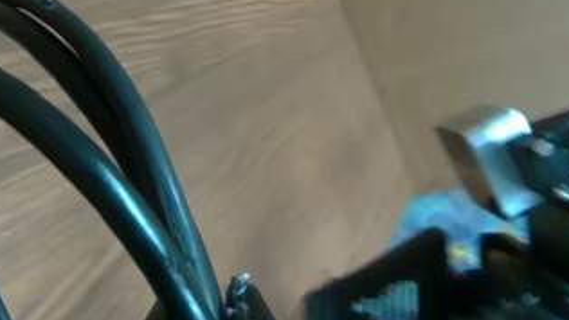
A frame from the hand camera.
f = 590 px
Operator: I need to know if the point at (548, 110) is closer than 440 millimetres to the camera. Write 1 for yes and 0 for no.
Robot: 0
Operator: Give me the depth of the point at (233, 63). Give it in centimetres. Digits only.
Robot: 65.1
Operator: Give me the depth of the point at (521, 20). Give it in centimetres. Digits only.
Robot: 92.0
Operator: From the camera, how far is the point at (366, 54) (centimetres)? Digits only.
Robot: 102.6
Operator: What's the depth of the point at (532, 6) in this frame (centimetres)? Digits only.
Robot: 90.8
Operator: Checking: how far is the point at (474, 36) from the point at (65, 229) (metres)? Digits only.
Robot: 0.753
